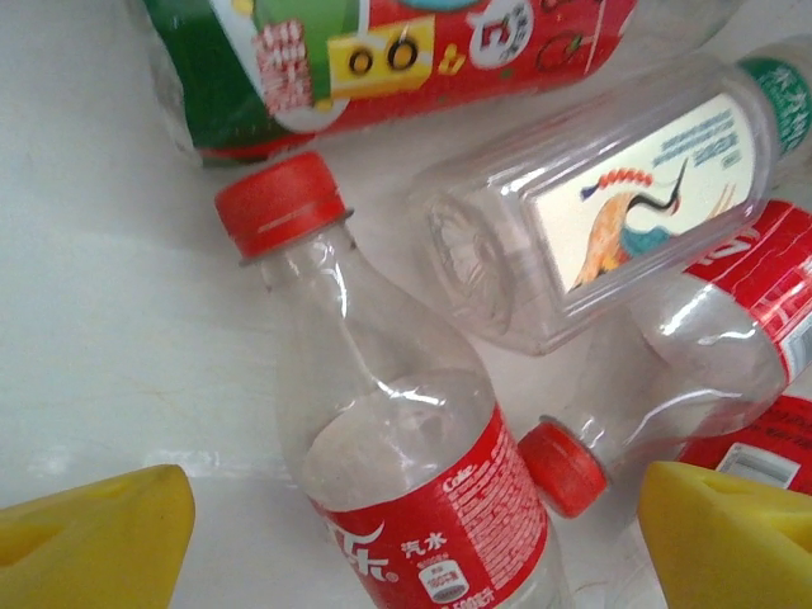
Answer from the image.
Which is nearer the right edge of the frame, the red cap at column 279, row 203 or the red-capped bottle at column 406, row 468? the red-capped bottle
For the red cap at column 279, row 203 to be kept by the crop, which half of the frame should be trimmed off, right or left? right
